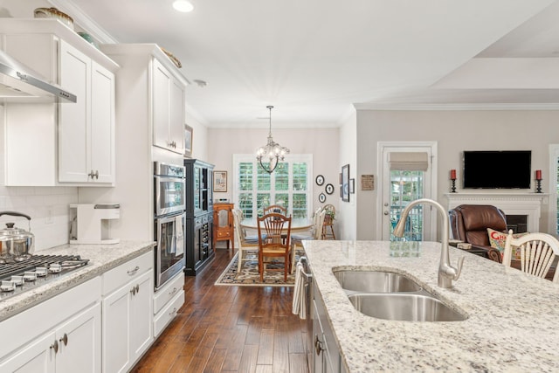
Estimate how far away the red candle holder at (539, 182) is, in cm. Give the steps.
Endpoints: (538, 169), (538, 193)
Actual size ~ 37.1 cm
Size in the image = 193 - 169 = 24 px
Focal length ~ 320 px
Depth = focal length * actual size / size in the image = 320 * 37.1 / 24 = 494.7 cm
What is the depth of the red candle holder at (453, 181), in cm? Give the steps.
Endpoints: (453, 169), (453, 193)
Actual size ~ 38.1 cm
Size in the image = 193 - 169 = 24 px
Depth = focal length * actual size / size in the image = 320 * 38.1 / 24 = 508.0 cm
